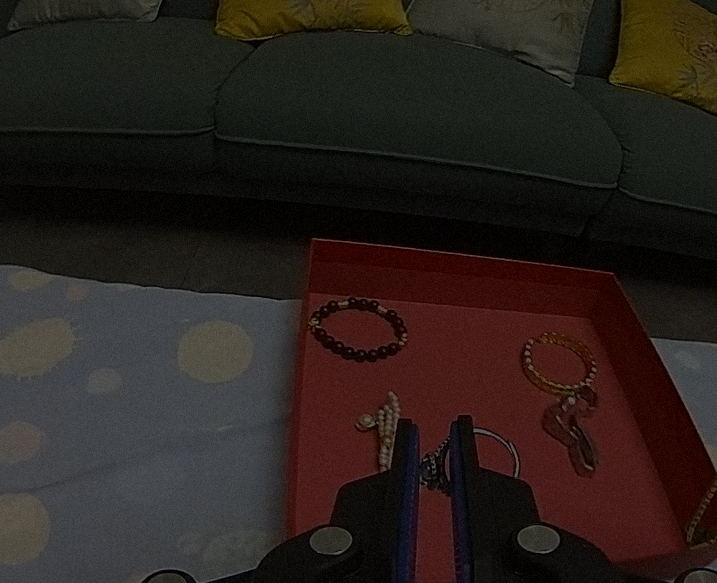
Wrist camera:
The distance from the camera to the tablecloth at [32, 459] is 26.1 centimetres.
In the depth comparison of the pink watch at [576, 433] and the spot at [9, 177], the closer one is the pink watch at [576, 433].
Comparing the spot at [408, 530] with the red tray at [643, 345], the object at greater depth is the red tray at [643, 345].
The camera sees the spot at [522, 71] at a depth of 98.4 centimetres.
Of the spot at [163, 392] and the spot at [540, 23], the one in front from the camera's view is the spot at [163, 392].
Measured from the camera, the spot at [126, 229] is 109.4 centimetres away.
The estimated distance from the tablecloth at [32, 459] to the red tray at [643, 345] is 40.8 centimetres.
